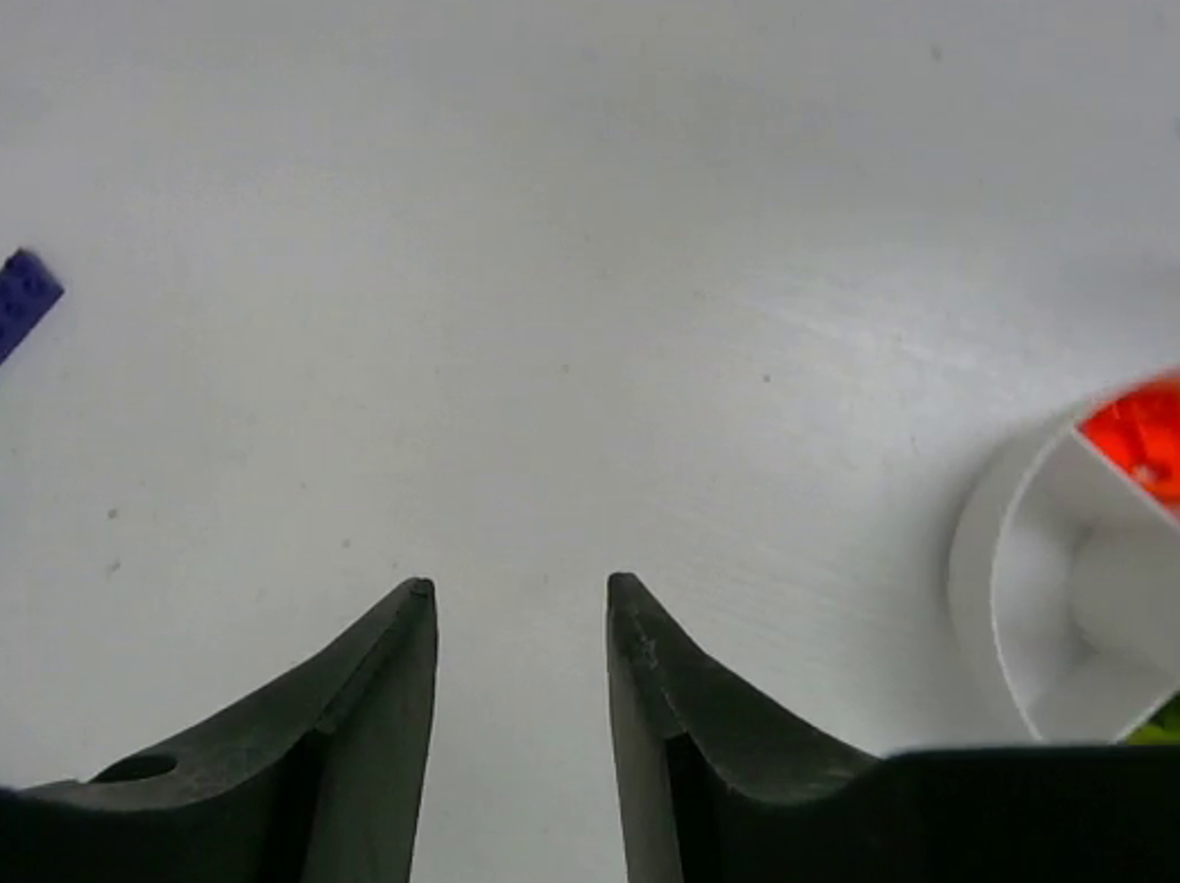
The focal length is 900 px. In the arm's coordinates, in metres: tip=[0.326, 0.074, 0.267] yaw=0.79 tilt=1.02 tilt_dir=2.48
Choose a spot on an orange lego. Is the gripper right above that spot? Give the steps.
Orange lego: pixel (1174, 451)
Where the gripper would land: (657, 595)
Gap right in the picture ≈ 0.183 m
Gap up in the picture ≈ 0.046 m
Picture right, in the arm's axes = (cos(yaw), sin(yaw)) = (cos(0.79), sin(0.79)) = (0.704, 0.710)
Picture up, in the arm's axes = (-sin(yaw), cos(yaw)) = (-0.710, 0.704)
Move = gap right * picture right + gap up * picture up = 0.183 * (0.704, 0.710) + 0.046 * (-0.710, 0.704) = (0.096, 0.162) m
New position = tip + move = (0.326, 0.074) + (0.096, 0.162) = (0.422, 0.236) m
Distance to move = sqrt(0.096^2 + 0.162^2) = 0.188 m
Lined up (within 0.02 m)? 0.188 >= 0.02, so no
